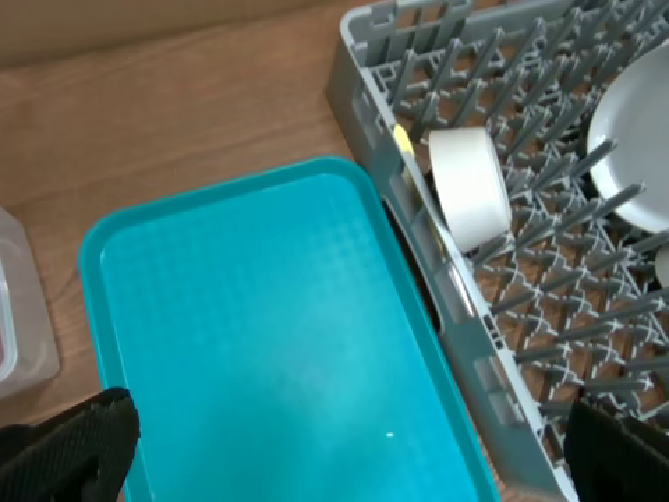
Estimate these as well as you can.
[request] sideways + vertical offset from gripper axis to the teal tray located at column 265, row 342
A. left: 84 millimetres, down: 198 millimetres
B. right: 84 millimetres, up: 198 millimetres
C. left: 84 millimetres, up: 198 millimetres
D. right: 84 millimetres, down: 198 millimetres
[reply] A
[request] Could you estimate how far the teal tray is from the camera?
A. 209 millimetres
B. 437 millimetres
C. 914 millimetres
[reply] B
